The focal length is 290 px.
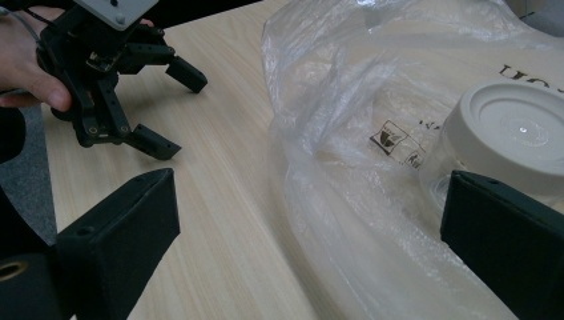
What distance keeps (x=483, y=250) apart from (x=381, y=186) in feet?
0.537

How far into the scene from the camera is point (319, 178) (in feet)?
0.793

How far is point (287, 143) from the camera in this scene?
20.9cm

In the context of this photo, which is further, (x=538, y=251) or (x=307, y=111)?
(x=307, y=111)

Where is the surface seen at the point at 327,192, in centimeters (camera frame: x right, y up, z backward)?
(3.8, -2.7, -23.7)

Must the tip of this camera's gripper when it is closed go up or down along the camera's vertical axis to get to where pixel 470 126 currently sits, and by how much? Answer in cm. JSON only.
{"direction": "up", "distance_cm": 2.6}

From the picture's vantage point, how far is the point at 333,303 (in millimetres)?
193

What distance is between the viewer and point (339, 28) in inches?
7.47

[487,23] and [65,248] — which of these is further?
[487,23]

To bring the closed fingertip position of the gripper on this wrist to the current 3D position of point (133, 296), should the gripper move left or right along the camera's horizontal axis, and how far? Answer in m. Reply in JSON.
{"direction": "left", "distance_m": 0.045}

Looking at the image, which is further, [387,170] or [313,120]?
[387,170]

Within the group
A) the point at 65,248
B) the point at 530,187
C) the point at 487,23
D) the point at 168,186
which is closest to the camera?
the point at 65,248

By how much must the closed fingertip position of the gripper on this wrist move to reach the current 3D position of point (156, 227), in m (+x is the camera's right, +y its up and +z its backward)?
(-0.044, -0.012, 0.032)

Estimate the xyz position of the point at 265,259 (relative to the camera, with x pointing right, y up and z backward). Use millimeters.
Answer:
(-12, -73, -211)

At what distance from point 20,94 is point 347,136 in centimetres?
28.3

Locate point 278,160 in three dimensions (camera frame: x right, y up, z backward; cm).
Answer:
(-0.3, -0.1, -26.7)

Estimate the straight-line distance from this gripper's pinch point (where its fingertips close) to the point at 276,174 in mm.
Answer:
146

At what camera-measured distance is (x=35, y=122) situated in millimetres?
1191

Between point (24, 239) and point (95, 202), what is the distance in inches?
9.69

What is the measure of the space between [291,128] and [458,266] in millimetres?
151

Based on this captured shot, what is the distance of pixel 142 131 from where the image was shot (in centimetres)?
23.6

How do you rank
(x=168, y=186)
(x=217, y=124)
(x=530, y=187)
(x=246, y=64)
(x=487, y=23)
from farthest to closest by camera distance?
(x=246, y=64)
(x=217, y=124)
(x=487, y=23)
(x=530, y=187)
(x=168, y=186)

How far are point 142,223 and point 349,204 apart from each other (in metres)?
0.182

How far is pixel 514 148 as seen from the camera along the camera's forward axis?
0.161 metres

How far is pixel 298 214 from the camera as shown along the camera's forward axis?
205 mm

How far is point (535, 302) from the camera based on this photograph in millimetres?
66

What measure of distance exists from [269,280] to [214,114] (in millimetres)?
179
